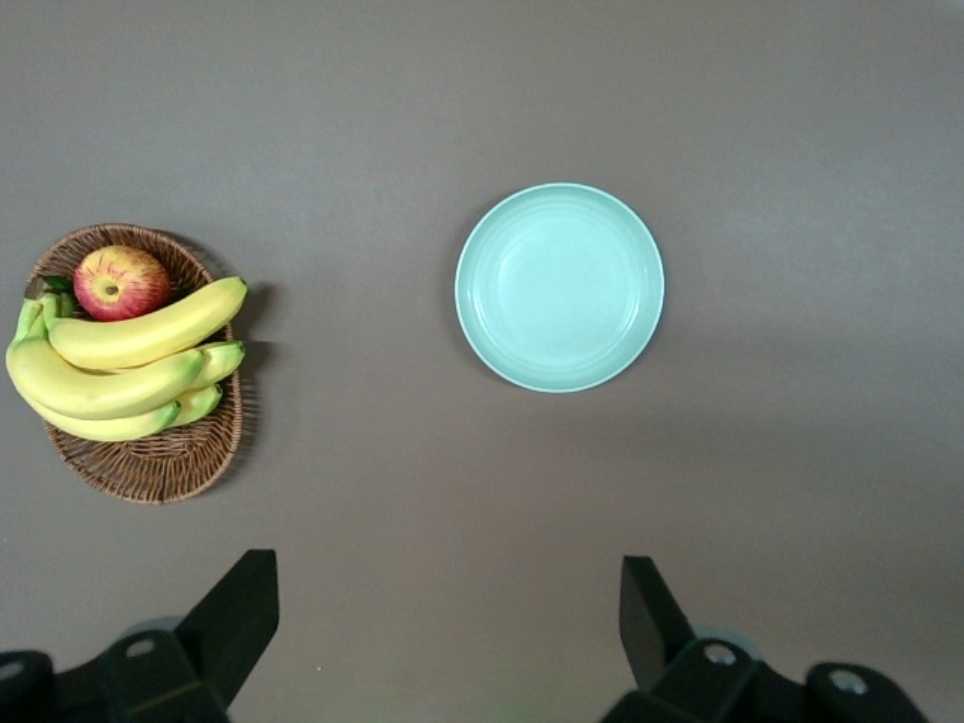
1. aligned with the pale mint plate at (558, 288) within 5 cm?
No.
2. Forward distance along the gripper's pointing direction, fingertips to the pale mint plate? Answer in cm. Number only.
42.3
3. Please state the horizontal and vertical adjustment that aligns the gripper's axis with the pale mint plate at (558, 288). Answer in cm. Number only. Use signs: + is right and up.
(8.0, 10.4)
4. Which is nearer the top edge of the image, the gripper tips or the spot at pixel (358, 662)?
The gripper tips.
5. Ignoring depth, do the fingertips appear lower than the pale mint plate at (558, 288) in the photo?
Yes.
